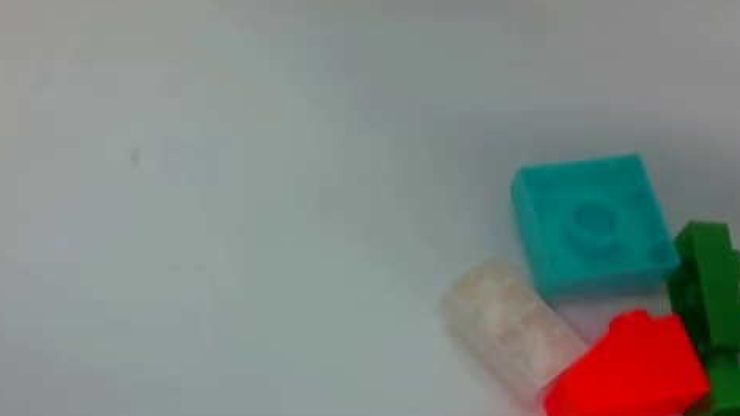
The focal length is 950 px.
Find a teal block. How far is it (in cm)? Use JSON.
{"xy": [586, 226], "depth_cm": 23.1}
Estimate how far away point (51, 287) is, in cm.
22.6
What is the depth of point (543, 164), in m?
0.236
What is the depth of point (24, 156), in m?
0.241
